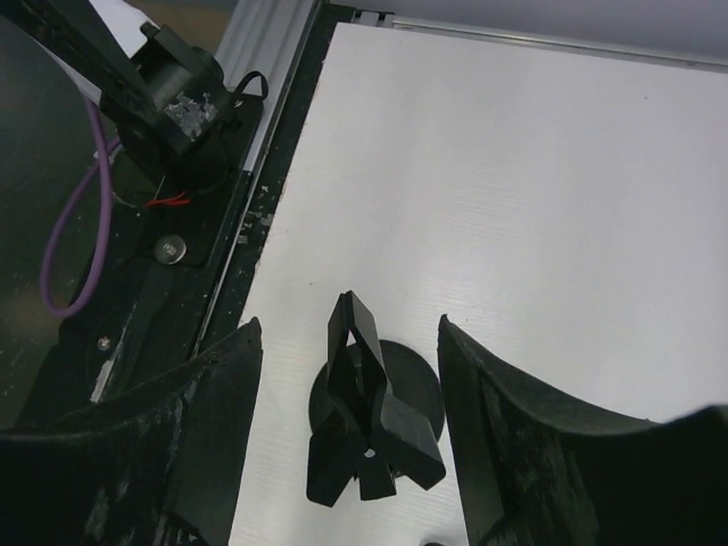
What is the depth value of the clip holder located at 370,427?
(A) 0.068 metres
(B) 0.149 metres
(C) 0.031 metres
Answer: (B) 0.149 metres
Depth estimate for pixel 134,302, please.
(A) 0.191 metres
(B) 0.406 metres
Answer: (B) 0.406 metres
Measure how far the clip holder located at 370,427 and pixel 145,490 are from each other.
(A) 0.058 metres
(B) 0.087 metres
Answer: (B) 0.087 metres
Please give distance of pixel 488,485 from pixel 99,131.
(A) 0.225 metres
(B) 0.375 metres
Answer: (B) 0.375 metres
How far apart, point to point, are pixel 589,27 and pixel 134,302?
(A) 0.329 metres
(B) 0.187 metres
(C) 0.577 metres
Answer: (C) 0.577 metres
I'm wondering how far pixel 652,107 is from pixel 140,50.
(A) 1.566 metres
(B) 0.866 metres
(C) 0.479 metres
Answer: (C) 0.479 metres
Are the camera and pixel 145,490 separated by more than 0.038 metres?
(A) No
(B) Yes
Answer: (B) Yes
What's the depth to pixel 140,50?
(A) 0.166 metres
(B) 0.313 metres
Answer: (B) 0.313 metres
